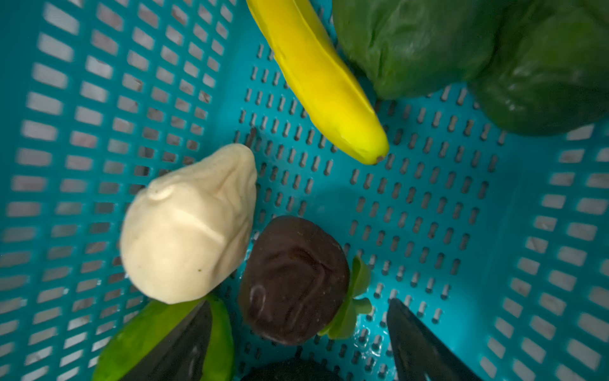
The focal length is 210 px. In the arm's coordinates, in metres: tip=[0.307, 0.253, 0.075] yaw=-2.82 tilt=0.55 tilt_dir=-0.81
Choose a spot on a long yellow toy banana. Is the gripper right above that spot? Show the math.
Long yellow toy banana: at (324, 85)
Spot straight below the gripper: (299, 306)
Gap right in the picture: about 0.010 m
Gap up in the picture: about 0.102 m
Picture right, in the arm's axes = (cos(yaw), sin(yaw)) = (cos(-2.82), sin(-2.82)) = (-0.949, -0.316)
Picture up, in the arm's axes = (-sin(yaw), cos(yaw)) = (0.316, -0.949)
Move = gap right * picture right + gap up * picture up = 0.010 * (-0.949, -0.316) + 0.102 * (0.316, -0.949) = (0.023, -0.100) m
Goal = tip + move = (0.307, 0.253) + (0.023, -0.100) = (0.330, 0.153) m
Distance to move = sqrt(0.023^2 + (-0.100)^2) = 0.103 m
Lined up (within 0.02 m)? 0.103 >= 0.02, so no
